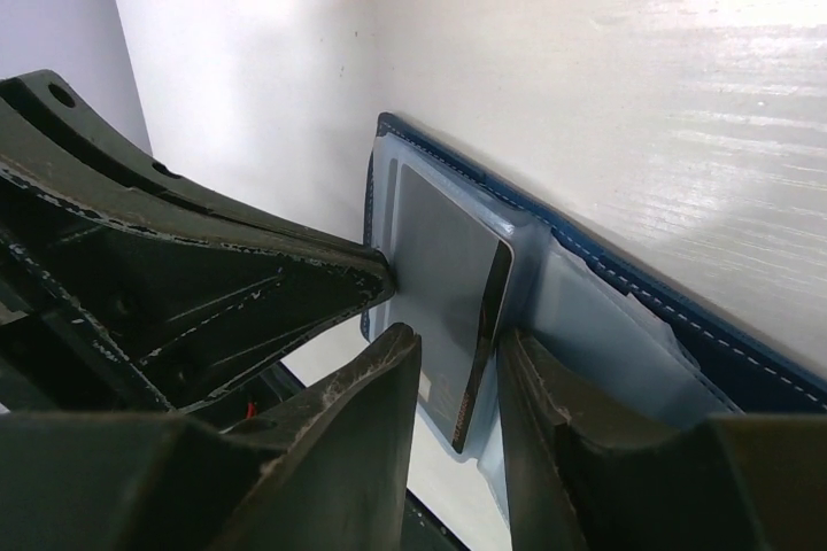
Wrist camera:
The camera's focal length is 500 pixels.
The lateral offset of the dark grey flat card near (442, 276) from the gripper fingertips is 4 millimeters to the left.
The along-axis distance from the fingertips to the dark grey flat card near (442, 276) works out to 17 millimeters.
